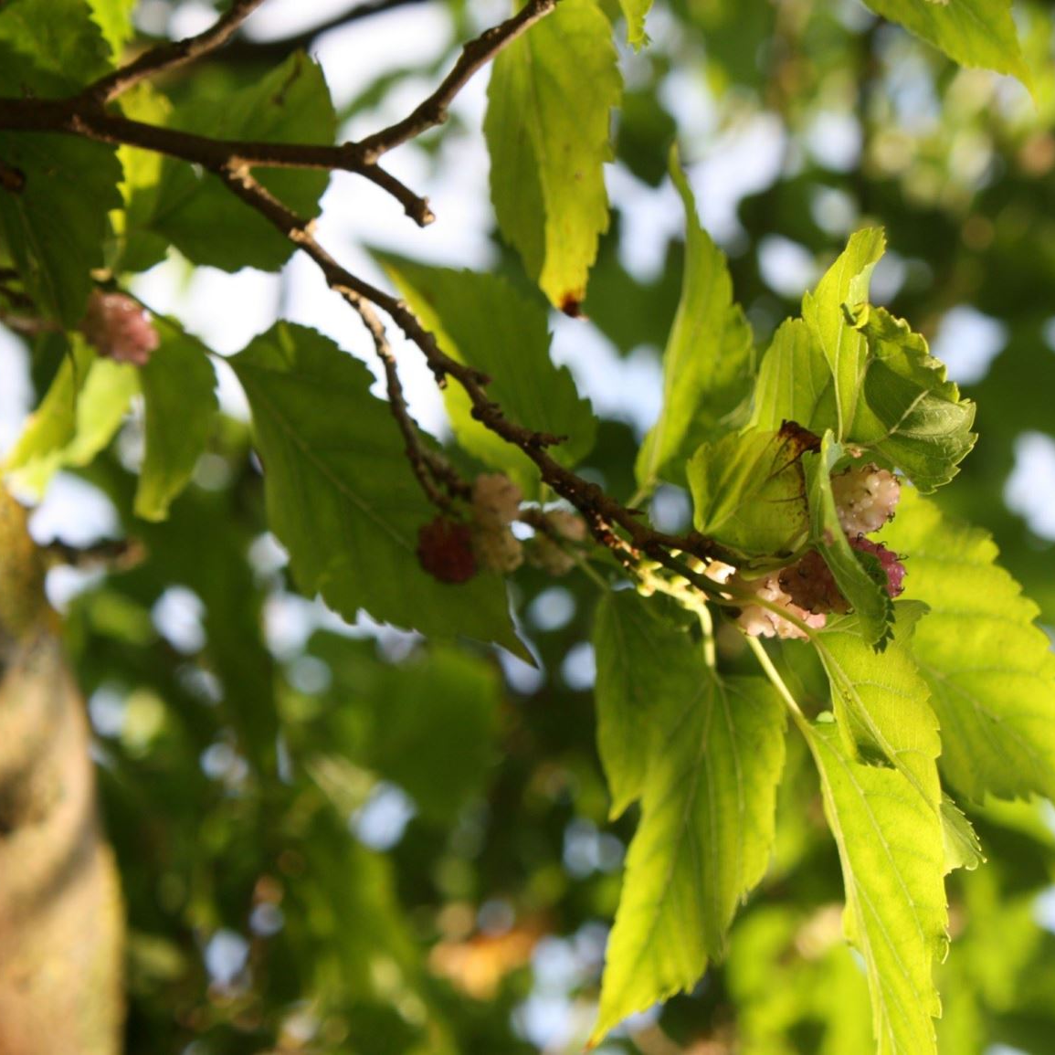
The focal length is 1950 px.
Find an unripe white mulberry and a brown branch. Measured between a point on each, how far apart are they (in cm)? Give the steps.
Unripe white mulberry: at (769, 617), depth ≈ 36.3 cm
Brown branch: at (480, 399), depth ≈ 37.2 cm
Gap in the image plane ≈ 6.8 cm
Depth gap = 37.2 - 36.3 = 0.9 cm
Straight-line distance = sqrt(gap in the image plane^2 + depth gap^2) = sqrt(6.8^2 + 0.9^2) = 6.9 cm
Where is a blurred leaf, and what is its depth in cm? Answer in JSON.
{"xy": [696, 353], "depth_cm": 41.6}
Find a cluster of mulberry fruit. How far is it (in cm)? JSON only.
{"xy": [813, 571], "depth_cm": 34.7}
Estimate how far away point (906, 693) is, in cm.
34.0
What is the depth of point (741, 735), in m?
0.392
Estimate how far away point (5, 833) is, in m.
0.511
